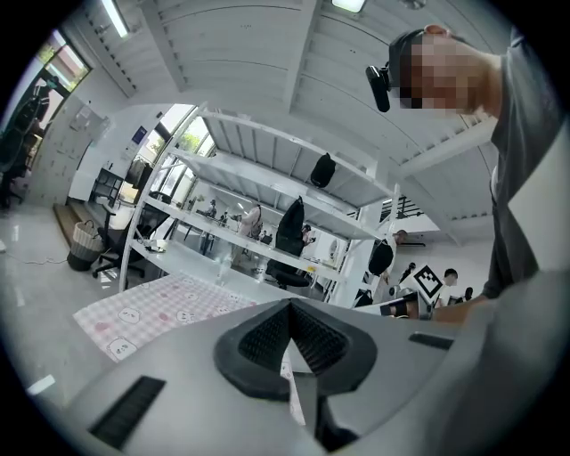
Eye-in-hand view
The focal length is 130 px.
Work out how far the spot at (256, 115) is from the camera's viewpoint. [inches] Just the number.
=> 56.5
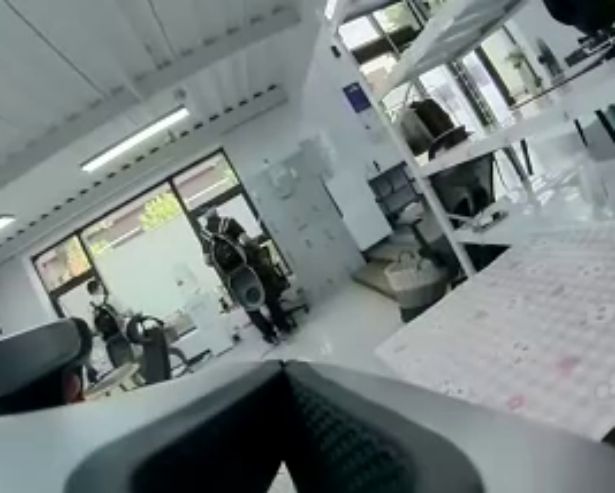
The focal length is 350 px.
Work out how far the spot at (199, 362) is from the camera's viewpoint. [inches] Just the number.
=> 161.2
